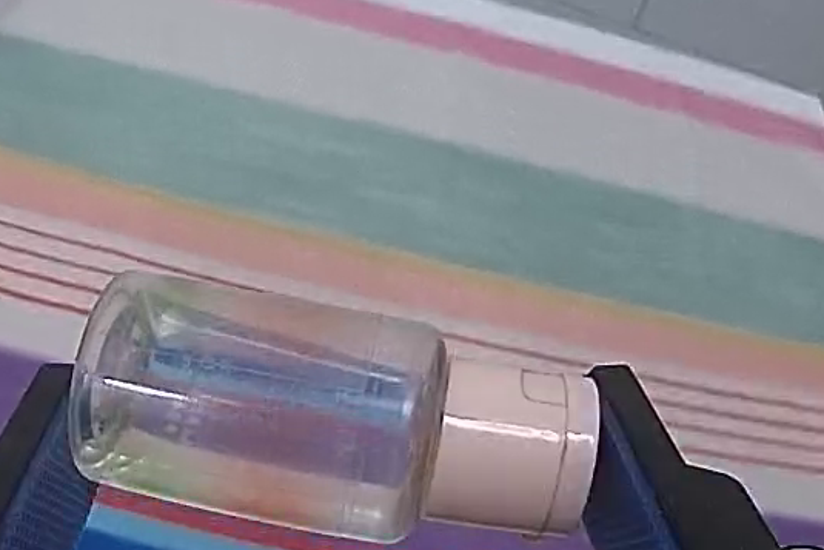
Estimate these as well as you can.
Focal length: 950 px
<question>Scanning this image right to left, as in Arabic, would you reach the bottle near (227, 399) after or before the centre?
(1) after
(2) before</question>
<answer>1</answer>
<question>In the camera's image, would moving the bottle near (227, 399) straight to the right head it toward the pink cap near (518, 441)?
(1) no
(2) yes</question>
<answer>2</answer>
